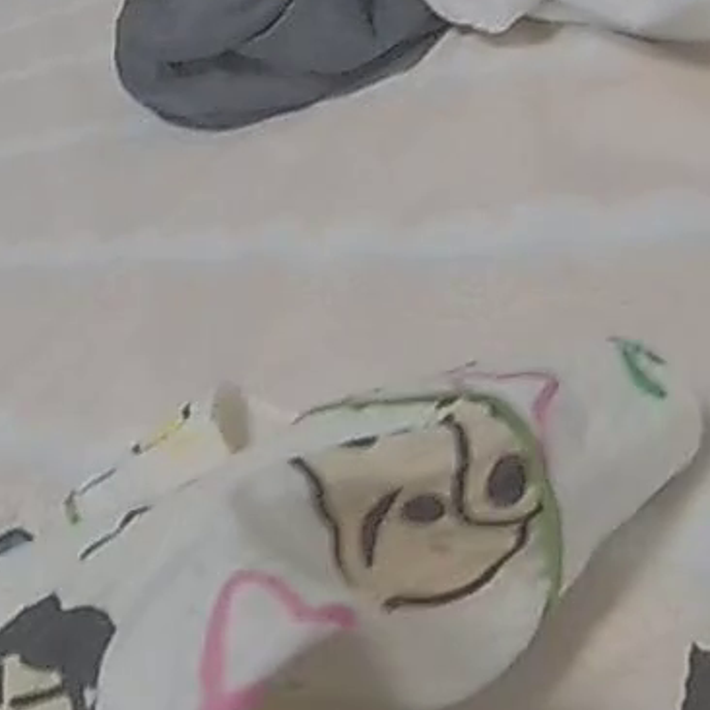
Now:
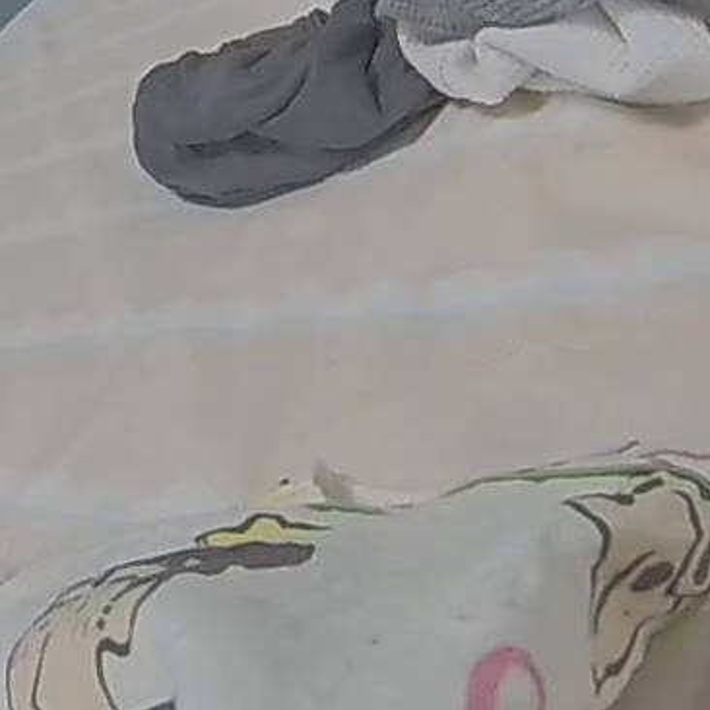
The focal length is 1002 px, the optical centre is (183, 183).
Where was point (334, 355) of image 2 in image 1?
[305, 297]
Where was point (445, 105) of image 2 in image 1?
[445, 31]
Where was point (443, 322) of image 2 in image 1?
[426, 267]
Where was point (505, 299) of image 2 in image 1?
[496, 246]
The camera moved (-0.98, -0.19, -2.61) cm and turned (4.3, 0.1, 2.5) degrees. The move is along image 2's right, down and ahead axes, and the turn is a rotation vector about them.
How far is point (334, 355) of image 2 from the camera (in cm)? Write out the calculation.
Match in image 1: (305, 297)
Lens distortion: small
Corrected for the turn = (305, 297) rotated by (-4.3, -0.1, -2.5) degrees = (311, 368)
Parallax in x = 311 - 334 = -23 px
Pixels from centre = 311 - 183 = 128 px
Depth = (focal length × move right - pixels from centre × move ahead) / parallax = (1002 × (-0.98) - 128 × (-2.61)) / (-23) = (-981.96 - (-334.08)) / (-23) = -647.88 / (-23) = 28.2 cm
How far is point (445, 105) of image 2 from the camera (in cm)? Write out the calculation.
Match in image 1: (445, 31)
Lens distortion: small
Corrected for the turn = (445, 31) rotated by (-4.3, -0.1, -2.5) degrees = (436, 96)
Parallax in x = 436 - 445 = -9 px, too small to triangulate
Depth by eye ≈ 35.4 cm
